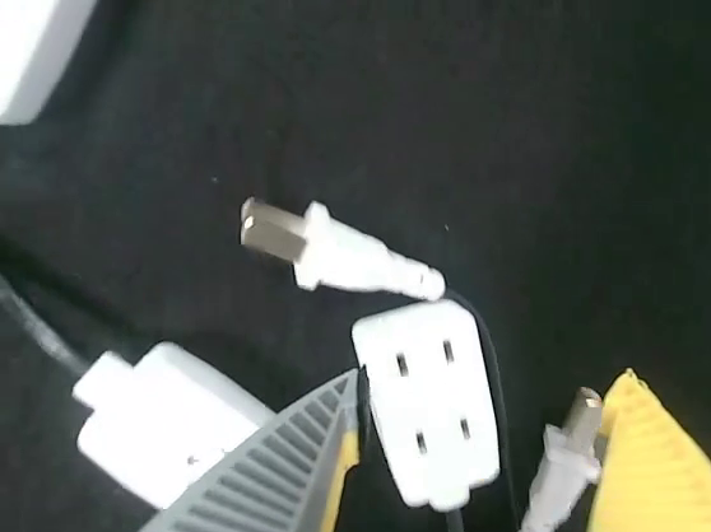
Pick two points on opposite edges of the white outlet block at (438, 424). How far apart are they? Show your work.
True size ~ 5.7 cm
Endpoints: (408, 305), (459, 507)
Apparent size = sqrt((459 - 408)**2 + (507 - 305)**2) = 208 px
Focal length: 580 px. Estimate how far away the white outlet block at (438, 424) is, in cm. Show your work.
Distance from the camera = focal length * true size / apparent size = 580 * 5.7 / 208 = 15.9 cm
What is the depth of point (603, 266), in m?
0.165
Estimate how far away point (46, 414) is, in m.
0.145
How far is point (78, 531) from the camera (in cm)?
15.3
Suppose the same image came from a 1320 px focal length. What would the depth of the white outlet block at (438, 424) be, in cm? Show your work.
Distance from the camera = focal length * true size / apparent size = 1320 * 5.7 / 208 = 36.2 cm
